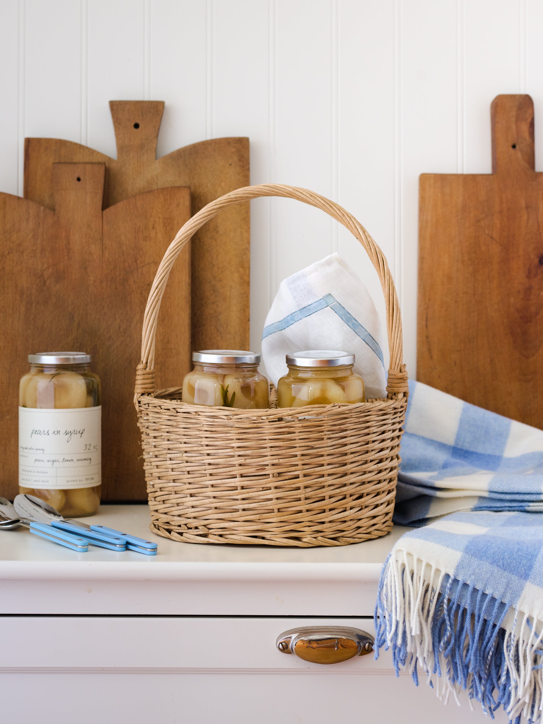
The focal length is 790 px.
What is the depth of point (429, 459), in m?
0.97
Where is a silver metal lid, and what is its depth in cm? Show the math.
Position in the image: (320, 358)
Opposite edges: (286, 358), (354, 357)
Size in pixels = √((354 - 286)² + (358 - 357)²) = 68 px
True size ≈ 6.8 cm
Depth = focal length × true size / size in pixels = 790 × 6.8 / 68 = 79.0 cm
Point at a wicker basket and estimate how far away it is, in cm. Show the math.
Position in the image: (274, 441)
Opposite edges: (271, 543), (274, 184)
Size in pixels = √((274 - 271)² + (543 - 184)²) = 359 px
True size ≈ 35.8 cm
Depth = focal length × true size / size in pixels = 790 × 35.8 / 359 = 78.8 cm
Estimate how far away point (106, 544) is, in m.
0.79
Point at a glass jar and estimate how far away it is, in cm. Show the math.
Position in the image: (61, 433)
Opposite edges: (56, 352), (65, 517)
Size in pixels = √((65 - 56)² + (517 - 352)²) = 165 px
True size ≈ 18.7 cm
Depth = focal length × true size / size in pixels = 790 × 18.7 / 165 = 89.5 cm
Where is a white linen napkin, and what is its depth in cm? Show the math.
Position in the image: (326, 321)
Opposite edges: (276, 294), (382, 356)
Size in pixels = √((382 - 276)² + (356 - 294)²) = 123 px
True size ≈ 13.3 cm
Depth = focal length × true size / size in pixels = 790 × 13.3 / 123 = 85.4 cm
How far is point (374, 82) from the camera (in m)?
1.08
